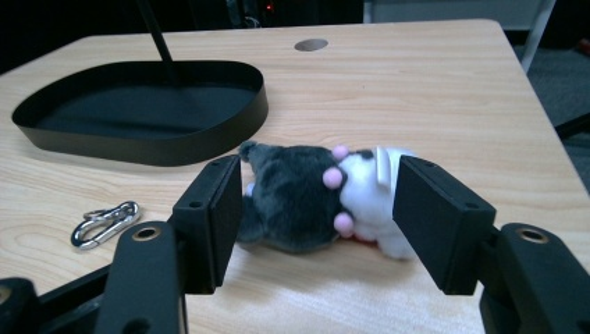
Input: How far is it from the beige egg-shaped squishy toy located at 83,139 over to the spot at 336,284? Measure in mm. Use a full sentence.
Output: I'd need a view that shows the beige egg-shaped squishy toy, and this one doesn't.
Input: Point to a plush toy.
Output: 313,199
Input: Where in the image do you see a clip, and how far from the camera (in mm)?
Output: 105,224, 224 mm
